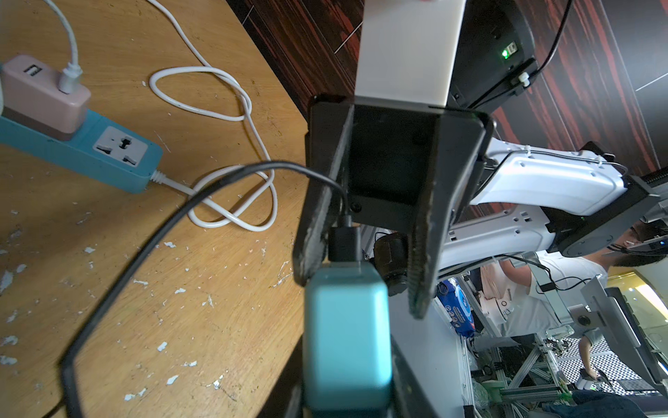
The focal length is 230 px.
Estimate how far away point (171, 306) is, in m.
0.236
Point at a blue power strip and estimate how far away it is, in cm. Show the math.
Position in the image: (91, 154)
Edges: (68, 168), (90, 110)
Apparent size = √((90 − 68)² + (168 − 110)²) = 62 px
Physical size ≈ 5.5 cm
Distance from the camera = focal length × physical size ÷ apparent size = 230 × 5.5 ÷ 62 = 20.4 cm
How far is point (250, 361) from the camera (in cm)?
27.1
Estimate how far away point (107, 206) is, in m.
0.229
